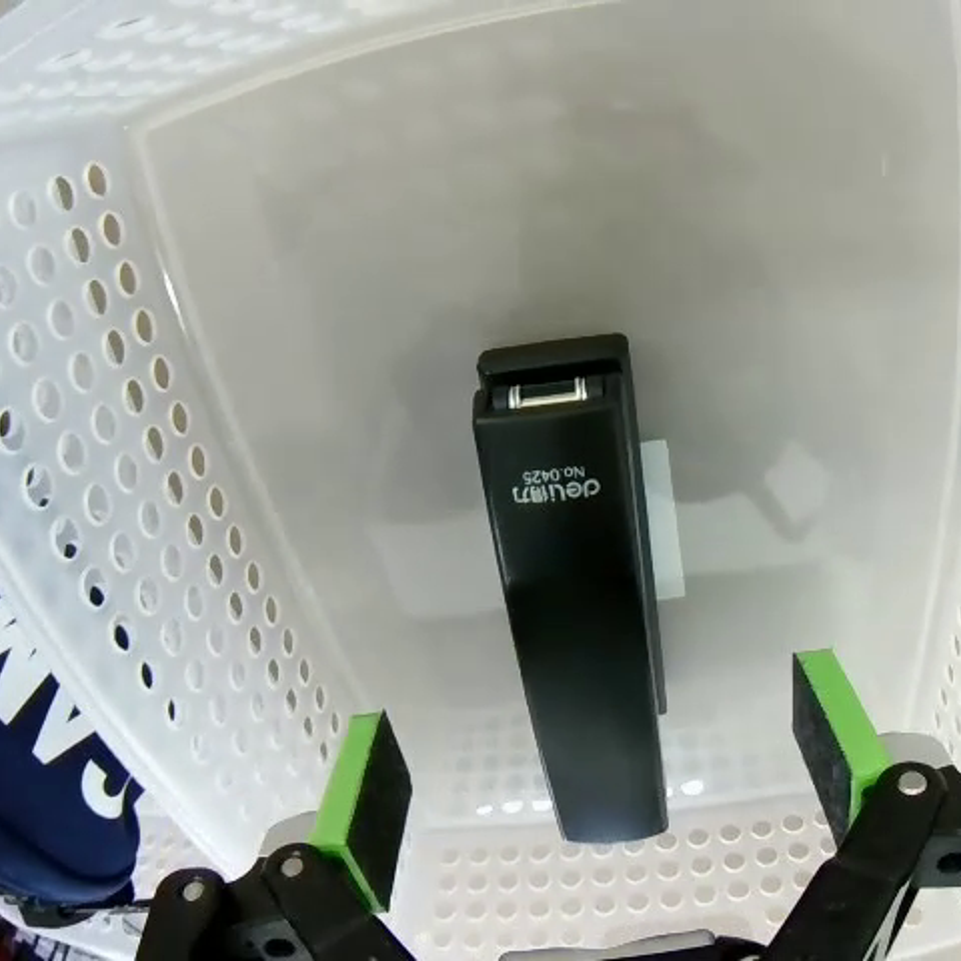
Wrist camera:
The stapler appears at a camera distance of 14.0 cm.
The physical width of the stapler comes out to 2.9 cm.
